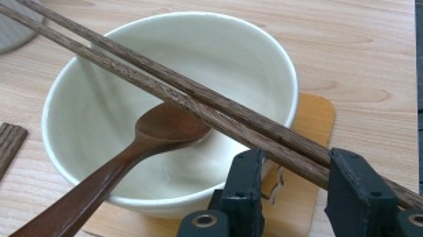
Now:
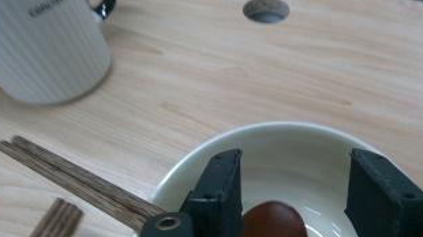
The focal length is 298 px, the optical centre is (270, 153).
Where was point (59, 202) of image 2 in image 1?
[5, 126]
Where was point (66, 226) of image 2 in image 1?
[13, 142]
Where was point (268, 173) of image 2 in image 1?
[176, 67]
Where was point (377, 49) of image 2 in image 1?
out of view
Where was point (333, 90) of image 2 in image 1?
[250, 17]
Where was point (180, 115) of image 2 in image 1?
hidden
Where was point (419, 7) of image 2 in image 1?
out of view
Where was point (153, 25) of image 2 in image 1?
out of view
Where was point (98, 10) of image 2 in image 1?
out of view
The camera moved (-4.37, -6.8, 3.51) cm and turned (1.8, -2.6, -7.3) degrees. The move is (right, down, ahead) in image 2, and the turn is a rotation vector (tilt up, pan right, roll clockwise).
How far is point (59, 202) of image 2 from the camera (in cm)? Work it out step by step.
In image 1: (5, 126)
Lens distortion: small
Without the rotation = (5, 126) rotated by (-1.8, 2.6, 7.3) degrees = (34, 105)
Disparity in y = 105 - 202 = -97 px
Pixels from centre = 105 - 153 = -48 px
Depth = (focal length * move down - pixels from centre * move ahead) / disparity = (298 * (-6.8) - (-48) * 3.51) / (-97) = (-2026.4 - (-168.48)) / (-97) = -1857.92 / (-97) = 19.2 cm
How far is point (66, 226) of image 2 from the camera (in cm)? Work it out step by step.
In image 1: (13, 142)
Lens distortion: small
Without the rotation = (13, 142) rotated by (-1.8, 2.6, 7.3) degrees = (39, 121)
Disparity in y = 121 - 226 = -105 px
Pixels from centre = 121 - 153 = -32 px
Depth = (focal length * move down - pixels from centre * move ahead) / disparity = (298 * (-6.8) - (-32) * 3.51) / (-105) = (-2026.4 - (-112.32)) / (-105) = -1914.08 / (-105) = 18.2 cm
